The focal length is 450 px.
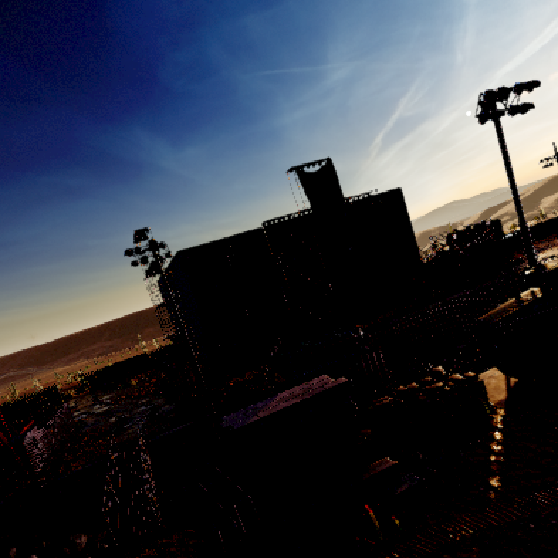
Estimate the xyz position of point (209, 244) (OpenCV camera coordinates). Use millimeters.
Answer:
(-6144, -2706, 41614)

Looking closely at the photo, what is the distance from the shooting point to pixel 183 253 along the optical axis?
4081cm

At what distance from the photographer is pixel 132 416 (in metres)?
35.3

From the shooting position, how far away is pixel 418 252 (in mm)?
48617

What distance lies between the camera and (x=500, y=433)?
1353 centimetres

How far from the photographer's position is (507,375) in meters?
17.2

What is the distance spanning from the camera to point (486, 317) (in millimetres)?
16144

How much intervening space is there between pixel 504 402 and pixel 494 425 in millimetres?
1862

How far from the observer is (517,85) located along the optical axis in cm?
1915

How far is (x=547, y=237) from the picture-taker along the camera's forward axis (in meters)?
65.1

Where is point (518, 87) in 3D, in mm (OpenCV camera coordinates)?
(9669, -7499, 19089)

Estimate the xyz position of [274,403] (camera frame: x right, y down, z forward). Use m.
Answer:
(-0.11, 4.09, 14.20)

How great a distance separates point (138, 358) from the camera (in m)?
63.9
